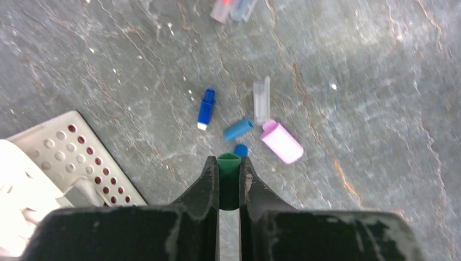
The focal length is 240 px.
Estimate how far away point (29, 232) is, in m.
0.22
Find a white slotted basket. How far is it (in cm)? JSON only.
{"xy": [60, 143], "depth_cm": 22.4}
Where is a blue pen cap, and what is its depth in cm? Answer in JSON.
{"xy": [242, 126], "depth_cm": 22.9}
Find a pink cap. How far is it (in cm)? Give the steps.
Pixel: (277, 138)
Opposite edges: (263, 124), (298, 159)
Size in pixels = sqrt((298 - 263)^2 + (159 - 124)^2) = 49 px
True size ≈ 4.7 cm
Distance = focal length * true size / size in pixels = 240 * 4.7 / 49 = 23.0 cm
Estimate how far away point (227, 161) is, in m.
0.13
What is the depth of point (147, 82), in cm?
23.0
